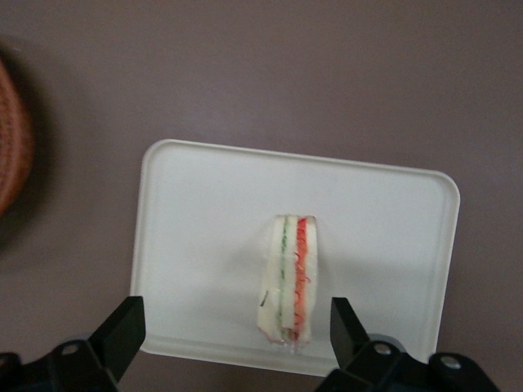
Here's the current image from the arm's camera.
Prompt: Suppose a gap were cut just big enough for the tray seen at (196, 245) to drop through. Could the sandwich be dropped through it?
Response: yes

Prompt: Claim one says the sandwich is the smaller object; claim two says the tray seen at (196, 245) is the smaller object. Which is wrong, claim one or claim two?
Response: claim two

